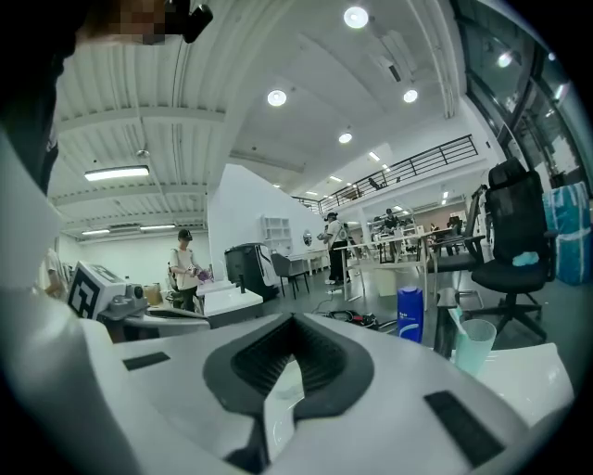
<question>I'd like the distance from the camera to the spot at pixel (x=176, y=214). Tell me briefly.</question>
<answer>The camera is 3.28 m from the spot at pixel (x=176, y=214).</answer>
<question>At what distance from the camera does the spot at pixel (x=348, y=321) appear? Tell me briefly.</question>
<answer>Its depth is about 1.12 m.</answer>
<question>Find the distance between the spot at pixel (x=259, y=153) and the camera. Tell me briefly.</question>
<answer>I'd estimate 5.25 m.</answer>
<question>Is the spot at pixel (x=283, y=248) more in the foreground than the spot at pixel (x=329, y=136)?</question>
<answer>yes</answer>
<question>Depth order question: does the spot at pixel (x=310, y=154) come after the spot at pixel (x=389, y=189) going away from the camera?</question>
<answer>yes</answer>
